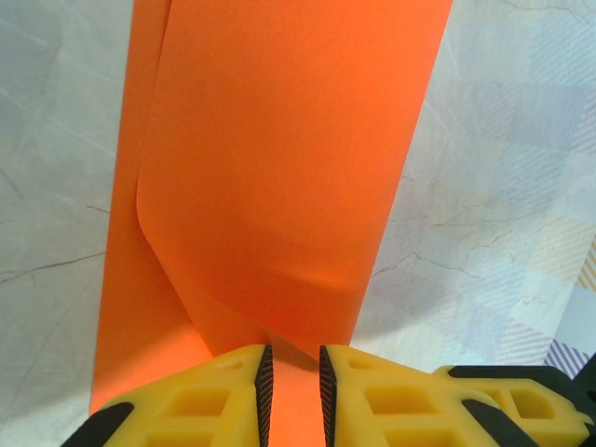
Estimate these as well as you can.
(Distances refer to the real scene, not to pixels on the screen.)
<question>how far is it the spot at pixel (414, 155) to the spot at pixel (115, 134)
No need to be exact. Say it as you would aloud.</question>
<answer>Eleven centimetres.</answer>
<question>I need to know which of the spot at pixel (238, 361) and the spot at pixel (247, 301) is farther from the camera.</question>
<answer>The spot at pixel (247, 301).</answer>
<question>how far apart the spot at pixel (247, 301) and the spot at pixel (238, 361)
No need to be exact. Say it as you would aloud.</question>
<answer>Three centimetres.</answer>
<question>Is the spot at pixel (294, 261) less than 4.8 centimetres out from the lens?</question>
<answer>No.</answer>
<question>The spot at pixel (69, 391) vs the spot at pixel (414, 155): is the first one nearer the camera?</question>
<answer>Yes.</answer>
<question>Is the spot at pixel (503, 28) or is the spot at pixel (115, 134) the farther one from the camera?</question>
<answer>The spot at pixel (503, 28).</answer>
